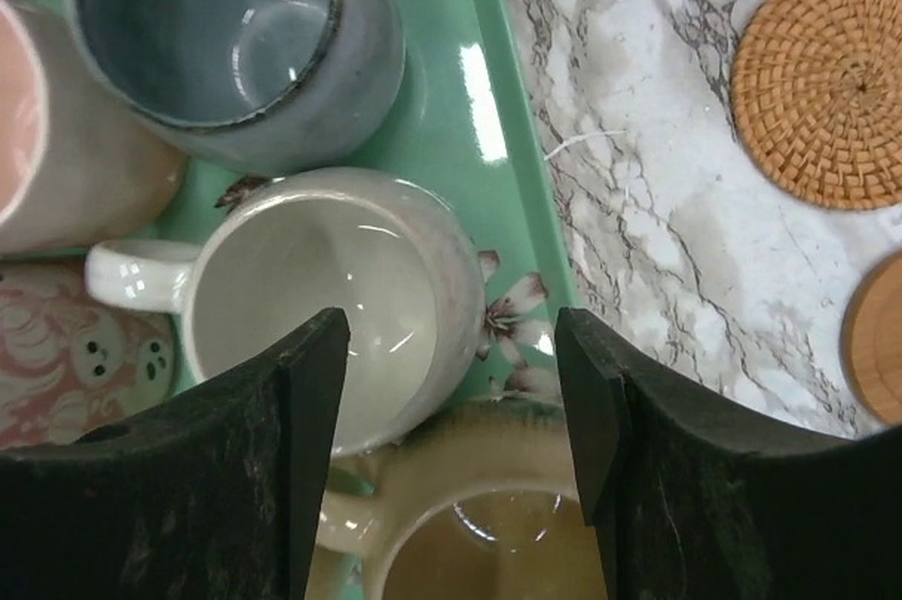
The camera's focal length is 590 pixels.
How far in front of the tool tip does the woven coaster @ (x=840, y=88) sit along the gripper's axis, ignoring sideways offset, in inches? No need to be exact.
5 in ahead.
Tell me the gap between the fingertips and the tan cup @ (x=86, y=177). I need it in inches. No need to be exact.
5 in, roughly.
How far away does the tray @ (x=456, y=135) sit from the point where this was shot, in inches? No need to be exact.
10 in from the camera.
Which side would I find the woven coaster @ (x=840, y=88) on relative to my fingers, left or right?
Right!
